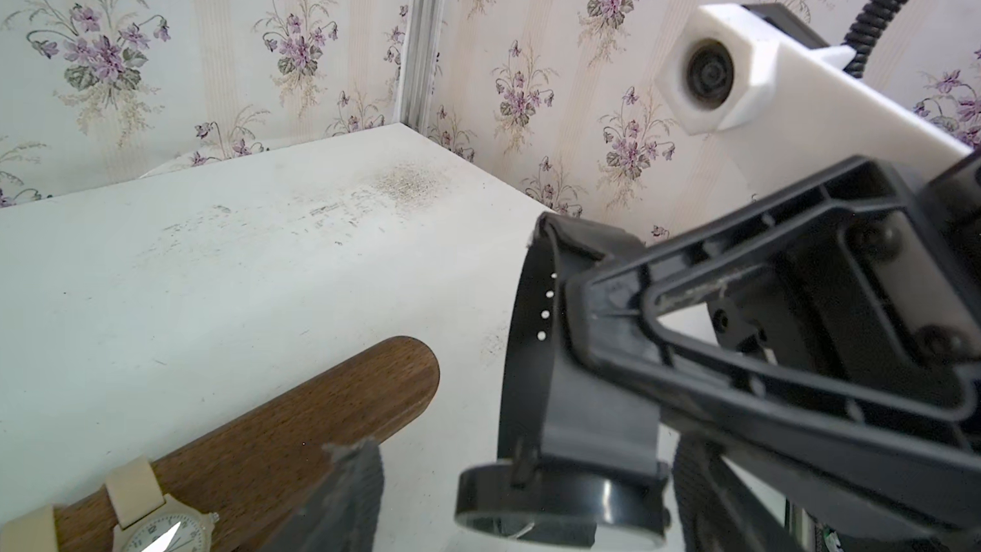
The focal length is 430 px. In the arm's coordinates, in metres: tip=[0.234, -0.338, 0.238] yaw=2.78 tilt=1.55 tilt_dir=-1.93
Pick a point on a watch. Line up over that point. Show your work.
Watch: at (162, 534)
Spot straight below the gripper: (532, 458)
Gap right in the image ≈ -0.122 m
Gap up in the image ≈ 0.037 m (measured parallel to the ground, though from here the point appears below the landing spot)
Image right, in the arm's axes = (cos(yaw), sin(yaw)) = (cos(2.78), sin(2.78)) = (-0.935, 0.354)
Image up, in the arm's axes = (-sin(yaw), cos(yaw)) = (-0.354, -0.935)
Move = gap right × image right + gap up × image up = -0.122 × (-0.935, 0.354) + 0.037 × (-0.354, -0.935) = (0.101, -0.078) m
Goal = tip + move = (0.234, -0.338) + (0.101, -0.078) = (0.335, -0.416) m
Distance to move = √(0.101² + (-0.078)²) = 0.128 m
Lined up before the move (within 0.02 m)? 0.128 ≥ 0.02, so no
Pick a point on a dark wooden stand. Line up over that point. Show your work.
Dark wooden stand: at (249, 469)
Spot straight below the gripper: (532, 458)
Gap right in the image ≈ -0.107 m
Gap up in the image ≈ 0.071 m (measured parallel to the ground, though from here the point appears below the landing spot)
Image right, in the arm's axes = (cos(yaw), sin(yaw)) = (cos(2.78), sin(2.78)) = (-0.935, 0.354)
Image up, in the arm's axes = (-sin(yaw), cos(yaw)) = (-0.354, -0.935)
Move = gap right × image right + gap up × image up = -0.107 × (-0.935, 0.354) + 0.071 × (-0.354, -0.935) = (0.075, -0.104) m
Goal = tip + move = (0.234, -0.338) + (0.075, -0.104) = (0.309, -0.442) m
Distance to move = √(0.075² + (-0.104)²) = 0.128 m
Lined up before the move (within 0.02 m)? 0.128 ≥ 0.02, so no
